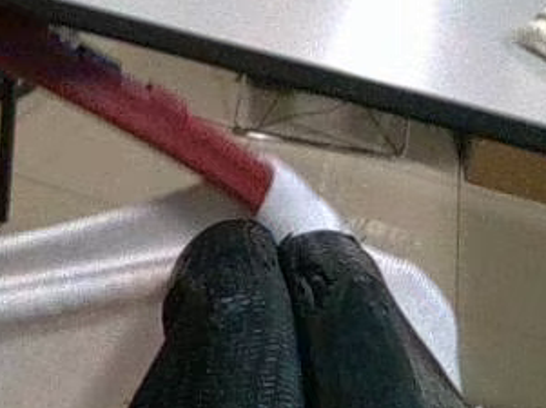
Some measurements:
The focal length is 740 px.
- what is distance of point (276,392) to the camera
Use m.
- 0.062 metres
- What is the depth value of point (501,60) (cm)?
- 59.8 centimetres
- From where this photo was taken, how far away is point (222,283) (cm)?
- 7.3 centimetres
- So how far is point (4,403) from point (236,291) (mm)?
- 58 millimetres
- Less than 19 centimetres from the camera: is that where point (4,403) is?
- yep
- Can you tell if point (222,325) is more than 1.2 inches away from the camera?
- yep
